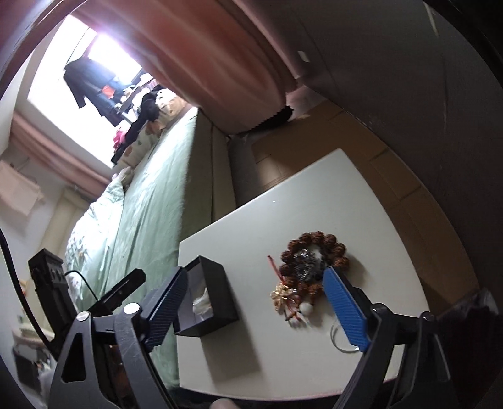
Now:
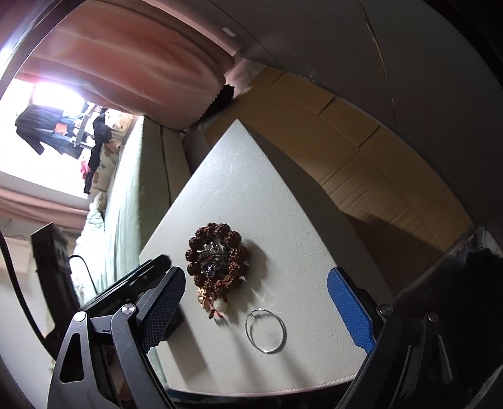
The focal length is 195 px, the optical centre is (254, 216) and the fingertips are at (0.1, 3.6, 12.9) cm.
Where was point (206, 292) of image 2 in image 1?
[289, 294]
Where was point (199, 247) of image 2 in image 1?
[296, 250]
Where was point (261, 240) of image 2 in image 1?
[361, 256]
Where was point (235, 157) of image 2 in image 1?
[338, 182]
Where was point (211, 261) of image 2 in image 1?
[306, 266]
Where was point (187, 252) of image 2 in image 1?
[284, 253]
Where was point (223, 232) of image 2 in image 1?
[332, 241]
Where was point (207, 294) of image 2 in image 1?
[289, 296]
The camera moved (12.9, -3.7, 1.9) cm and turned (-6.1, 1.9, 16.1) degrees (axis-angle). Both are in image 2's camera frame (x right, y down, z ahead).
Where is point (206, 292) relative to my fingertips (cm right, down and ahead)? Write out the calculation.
In image 1: (289, 294)
Lens distortion: too large to triangulate
Depth: about 24.6 cm
Right of the camera: about -6.6 cm
Down from the camera: about 10.3 cm
From the fingertips = (right, down, depth) - fingertips = (-6.6, 10.3, 24.6) - (0.1, 3.6, 12.9) = (-6.7, 6.7, 11.7) cm
Would closing now pinch that exact spot? no
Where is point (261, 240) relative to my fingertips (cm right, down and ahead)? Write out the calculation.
In image 1: (361, 256)
Lens distortion: too large to triangulate
Depth: about 20.9 cm
Right of the camera = (x - centre x) * depth / focal length = (261 - 254) * 20.9 / 195 = 0.8 cm
Down from the camera = (y - centre y) * depth / focal length = (240 - 216) * 20.9 / 195 = 2.6 cm
From the fingertips = (right, down, depth) - fingertips = (0.8, 2.6, 20.9) - (0.1, 3.6, 12.9) = (0.7, -1.0, 8.0) cm
Would closing now pinch that exact spot? no
